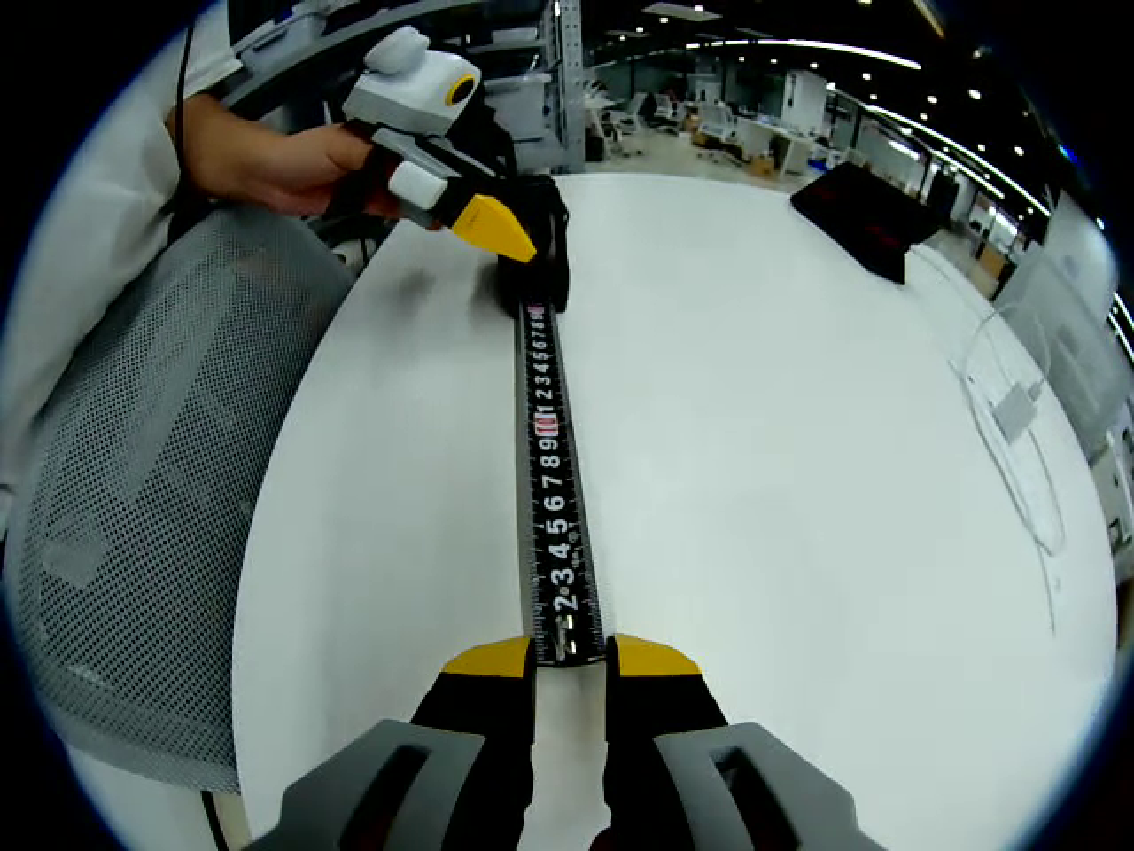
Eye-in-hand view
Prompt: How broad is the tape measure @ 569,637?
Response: 2.5 cm

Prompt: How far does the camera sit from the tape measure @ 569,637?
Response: 11.2 cm

